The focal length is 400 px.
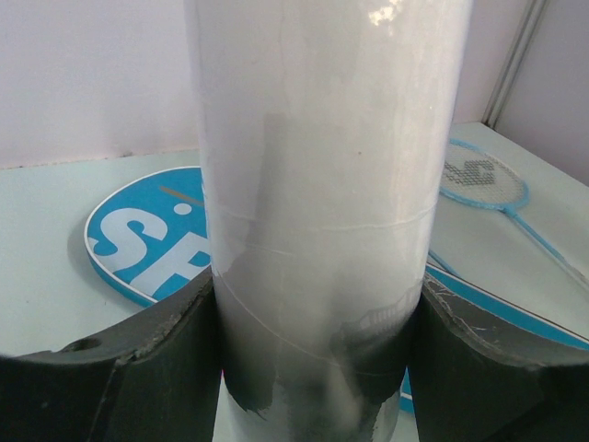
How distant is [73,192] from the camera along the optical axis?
540 millimetres

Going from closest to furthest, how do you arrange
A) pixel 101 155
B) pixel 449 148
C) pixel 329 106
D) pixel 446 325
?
pixel 329 106
pixel 446 325
pixel 101 155
pixel 449 148

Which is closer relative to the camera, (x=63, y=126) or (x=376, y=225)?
(x=376, y=225)

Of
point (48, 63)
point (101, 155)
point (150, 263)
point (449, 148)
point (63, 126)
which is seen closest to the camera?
point (150, 263)

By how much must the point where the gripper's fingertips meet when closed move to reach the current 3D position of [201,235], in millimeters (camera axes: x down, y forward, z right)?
(-1, 325, -118)

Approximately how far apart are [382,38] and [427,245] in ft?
0.17

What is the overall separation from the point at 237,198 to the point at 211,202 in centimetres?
1.1

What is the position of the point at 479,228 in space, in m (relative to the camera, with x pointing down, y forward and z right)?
(0.012, 0.558, 0.271)

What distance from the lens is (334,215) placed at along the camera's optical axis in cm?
7.8

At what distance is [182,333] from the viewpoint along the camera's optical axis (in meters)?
0.09

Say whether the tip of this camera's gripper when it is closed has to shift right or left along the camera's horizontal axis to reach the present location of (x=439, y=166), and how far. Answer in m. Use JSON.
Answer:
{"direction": "right", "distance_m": 0.023}

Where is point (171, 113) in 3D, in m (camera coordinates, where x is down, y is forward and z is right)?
(-0.169, 0.638, -0.192)

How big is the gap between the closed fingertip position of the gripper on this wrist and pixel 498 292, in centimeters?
39.5

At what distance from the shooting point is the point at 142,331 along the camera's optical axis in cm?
8.4

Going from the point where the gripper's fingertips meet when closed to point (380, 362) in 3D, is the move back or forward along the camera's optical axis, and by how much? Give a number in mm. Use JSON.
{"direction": "back", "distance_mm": 49}

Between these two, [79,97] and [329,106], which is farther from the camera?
[79,97]

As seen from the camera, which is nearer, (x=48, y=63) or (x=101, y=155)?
(x=48, y=63)

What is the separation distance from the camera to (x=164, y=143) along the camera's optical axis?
0.66 m

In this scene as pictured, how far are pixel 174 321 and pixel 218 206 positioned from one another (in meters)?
0.03

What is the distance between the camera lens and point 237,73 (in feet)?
0.23

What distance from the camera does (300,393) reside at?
10.1cm

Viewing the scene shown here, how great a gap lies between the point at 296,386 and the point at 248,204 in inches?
1.96

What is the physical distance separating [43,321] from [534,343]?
42.0 centimetres

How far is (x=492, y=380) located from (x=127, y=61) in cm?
62.5

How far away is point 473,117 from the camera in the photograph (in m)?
0.92

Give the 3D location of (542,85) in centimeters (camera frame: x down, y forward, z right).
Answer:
(-29.5, 81.3, 53.8)

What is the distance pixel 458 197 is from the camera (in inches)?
24.12
